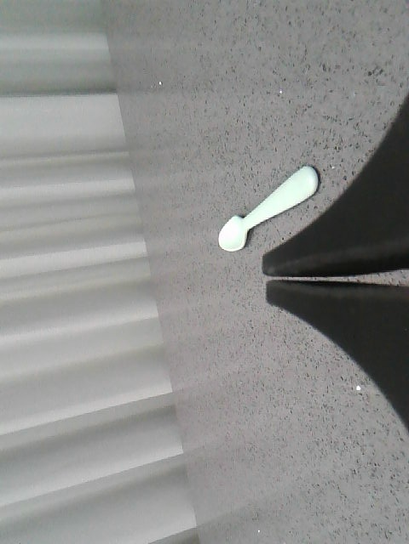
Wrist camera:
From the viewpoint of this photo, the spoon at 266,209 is 14.3 inches away.
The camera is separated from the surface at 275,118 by 13.6 inches.
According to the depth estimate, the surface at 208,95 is 17.7 inches from the camera.
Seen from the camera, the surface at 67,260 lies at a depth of 30.1 inches.
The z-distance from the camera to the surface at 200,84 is 18.3 inches.
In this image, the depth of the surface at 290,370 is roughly 15.3 inches.
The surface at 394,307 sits 2.4 inches from the camera.
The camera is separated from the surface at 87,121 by 31.5 inches.
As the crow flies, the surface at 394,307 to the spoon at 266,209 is 12.2 inches.
